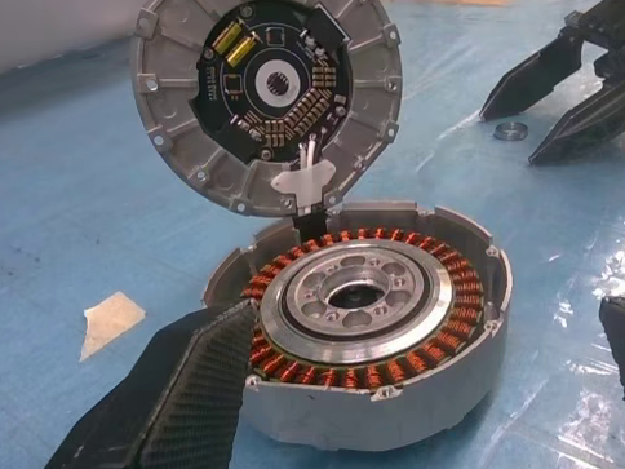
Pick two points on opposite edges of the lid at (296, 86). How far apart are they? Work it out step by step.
Physical size: about 9.0 cm
Endpoints: (134, 86), (400, 86)
Apparent size = 400 - 134 = 266 px
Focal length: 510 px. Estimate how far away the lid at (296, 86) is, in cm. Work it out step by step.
Depth = focal length * physical size / apparent size = 510 * 9.0 / 266 = 17.3 cm
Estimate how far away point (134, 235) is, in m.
0.25
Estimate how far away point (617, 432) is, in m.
0.15
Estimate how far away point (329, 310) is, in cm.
15.1
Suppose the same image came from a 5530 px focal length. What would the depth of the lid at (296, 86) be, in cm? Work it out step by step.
Depth = focal length * physical size / apparent size = 5530 * 9.0 / 266 = 187.1 cm
